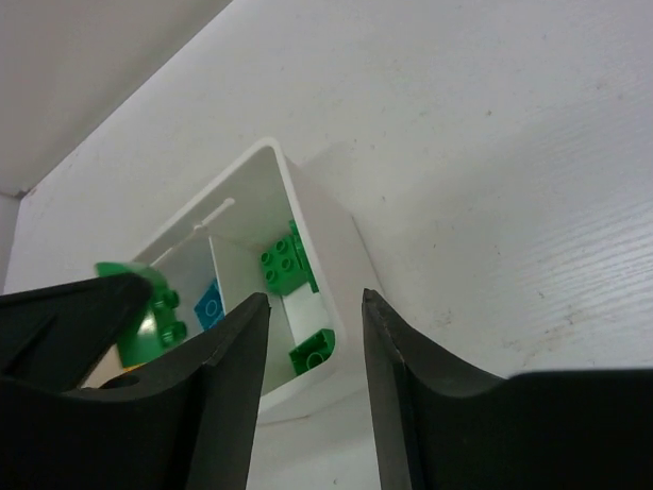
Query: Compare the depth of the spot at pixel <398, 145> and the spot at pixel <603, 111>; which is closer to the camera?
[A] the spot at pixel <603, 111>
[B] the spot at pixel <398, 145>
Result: A
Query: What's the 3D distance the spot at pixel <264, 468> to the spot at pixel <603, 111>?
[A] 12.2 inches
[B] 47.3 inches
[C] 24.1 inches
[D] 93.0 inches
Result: A
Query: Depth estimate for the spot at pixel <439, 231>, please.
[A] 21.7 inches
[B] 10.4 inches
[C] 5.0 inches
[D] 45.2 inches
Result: B
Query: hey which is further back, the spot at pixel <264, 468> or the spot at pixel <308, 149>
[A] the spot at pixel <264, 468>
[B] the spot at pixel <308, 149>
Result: B
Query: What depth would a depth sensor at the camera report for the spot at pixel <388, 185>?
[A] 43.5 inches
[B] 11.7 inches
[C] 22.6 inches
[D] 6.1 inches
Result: B
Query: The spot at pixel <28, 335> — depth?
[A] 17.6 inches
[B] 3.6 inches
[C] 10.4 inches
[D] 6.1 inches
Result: D
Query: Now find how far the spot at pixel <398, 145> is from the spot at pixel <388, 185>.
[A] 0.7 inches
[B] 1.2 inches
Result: B
